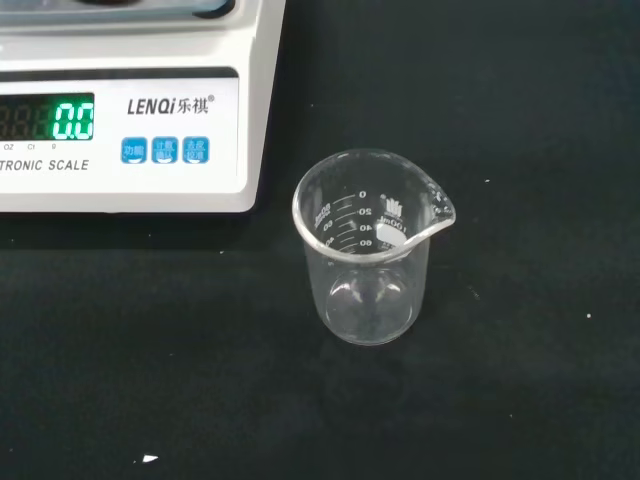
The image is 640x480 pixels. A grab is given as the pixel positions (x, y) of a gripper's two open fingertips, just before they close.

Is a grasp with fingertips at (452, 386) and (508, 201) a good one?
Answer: No

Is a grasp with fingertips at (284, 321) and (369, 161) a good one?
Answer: Yes

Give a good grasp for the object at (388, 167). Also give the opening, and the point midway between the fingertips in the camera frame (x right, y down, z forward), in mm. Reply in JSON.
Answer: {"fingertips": [[274, 249], [477, 245]], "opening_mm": 82, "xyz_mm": [21, 3, 247]}

